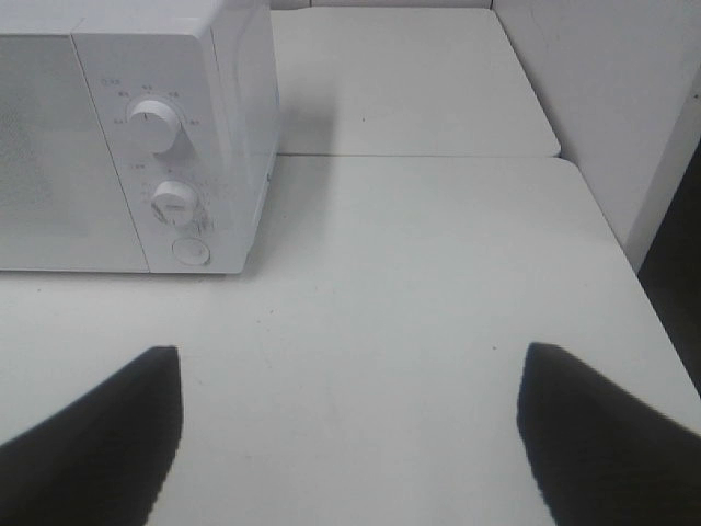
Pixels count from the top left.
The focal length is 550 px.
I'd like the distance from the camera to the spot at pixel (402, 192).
67.2 centimeters.
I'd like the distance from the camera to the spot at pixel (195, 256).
52.6 centimeters.
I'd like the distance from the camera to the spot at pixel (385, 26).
107.5 centimeters.
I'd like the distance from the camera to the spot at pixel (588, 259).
58.3 centimeters.
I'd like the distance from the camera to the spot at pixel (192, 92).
41.6 centimeters.
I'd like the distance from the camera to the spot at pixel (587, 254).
58.8 centimeters.
